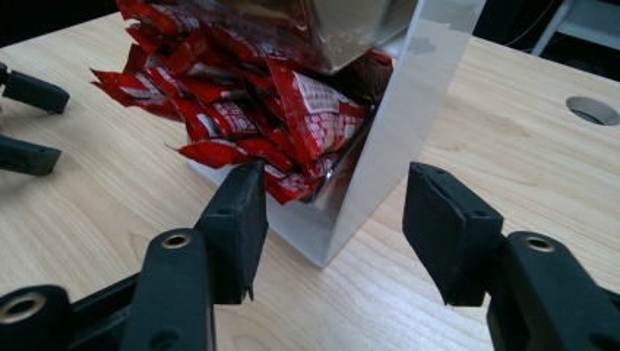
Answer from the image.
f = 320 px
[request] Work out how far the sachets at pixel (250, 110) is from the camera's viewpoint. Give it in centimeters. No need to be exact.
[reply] roughly 15 cm
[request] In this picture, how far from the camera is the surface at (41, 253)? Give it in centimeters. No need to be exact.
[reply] roughly 19 cm
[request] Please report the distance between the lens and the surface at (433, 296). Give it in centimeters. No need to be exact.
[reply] roughly 19 cm
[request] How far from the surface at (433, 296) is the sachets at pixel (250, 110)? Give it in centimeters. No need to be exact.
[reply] roughly 15 cm
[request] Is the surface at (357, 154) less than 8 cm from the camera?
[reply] no
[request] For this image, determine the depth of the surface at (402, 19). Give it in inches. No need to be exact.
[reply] roughly 5 in
